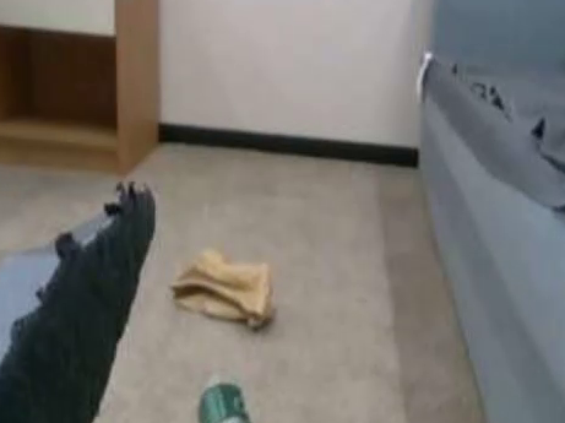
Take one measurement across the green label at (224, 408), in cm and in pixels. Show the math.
Physical size ≈ 5.3 cm
Edges: (199, 415), (244, 404)
Size in the image = √((244 - 199)² + (415 - 404)²) = 46 px
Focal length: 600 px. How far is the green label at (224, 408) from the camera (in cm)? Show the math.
Distance = focal length · physical size / size in the image = 600 · 5.3 / 46 = 69.1 cm
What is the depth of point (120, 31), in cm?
153.1
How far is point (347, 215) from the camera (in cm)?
148.6
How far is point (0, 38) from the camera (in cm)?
162.4
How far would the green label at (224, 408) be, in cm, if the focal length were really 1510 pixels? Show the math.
Distance = focal length · physical size / size in the image = 1510 · 5.3 / 46 = 174.0 cm
